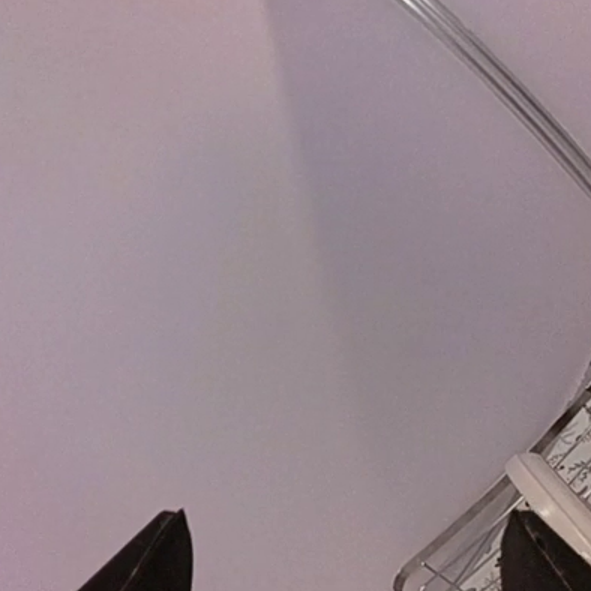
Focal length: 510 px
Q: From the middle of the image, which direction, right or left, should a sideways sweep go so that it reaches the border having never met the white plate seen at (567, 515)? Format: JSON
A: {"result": "left"}
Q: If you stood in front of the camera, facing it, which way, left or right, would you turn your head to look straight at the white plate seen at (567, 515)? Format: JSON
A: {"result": "left"}
